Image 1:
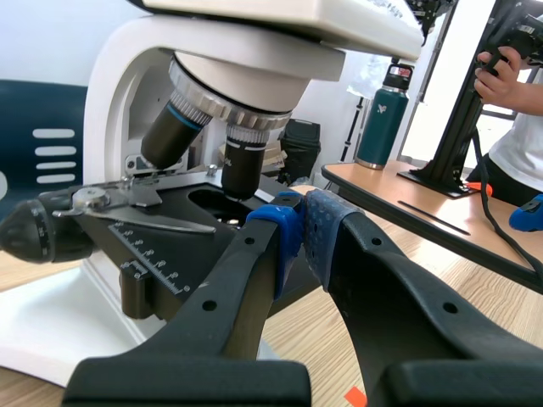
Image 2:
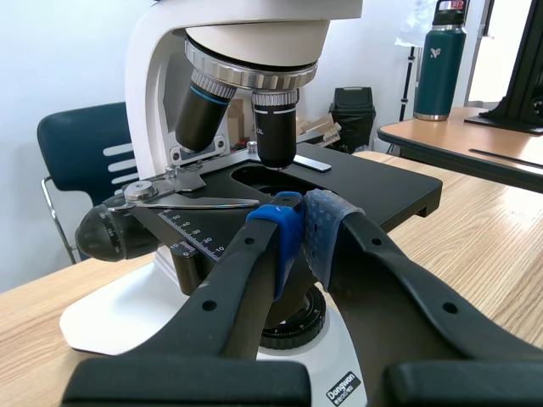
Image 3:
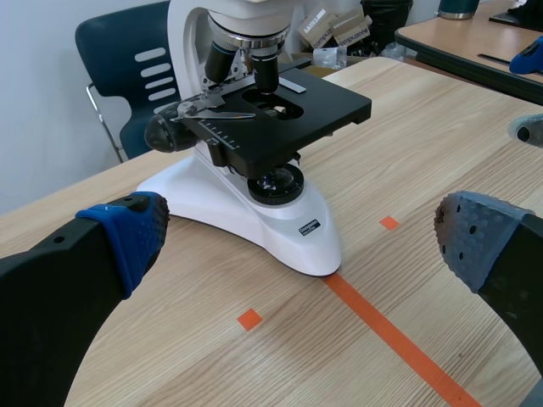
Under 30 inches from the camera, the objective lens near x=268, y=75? Yes.
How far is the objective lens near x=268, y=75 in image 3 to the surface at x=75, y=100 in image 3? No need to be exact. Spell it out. Forty-four inches.
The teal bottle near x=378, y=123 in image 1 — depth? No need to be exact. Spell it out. Forty inches.
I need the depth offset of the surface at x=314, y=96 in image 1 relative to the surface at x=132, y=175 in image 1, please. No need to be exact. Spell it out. Eighty inches.
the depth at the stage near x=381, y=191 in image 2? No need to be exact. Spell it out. Seven inches.
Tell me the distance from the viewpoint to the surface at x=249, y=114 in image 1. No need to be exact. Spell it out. Six inches.
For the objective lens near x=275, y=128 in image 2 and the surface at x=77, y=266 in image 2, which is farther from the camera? The surface at x=77, y=266 in image 2.
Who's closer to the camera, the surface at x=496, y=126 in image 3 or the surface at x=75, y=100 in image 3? The surface at x=496, y=126 in image 3.
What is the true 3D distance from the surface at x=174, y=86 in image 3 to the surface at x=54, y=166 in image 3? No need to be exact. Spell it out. Twenty-one inches.
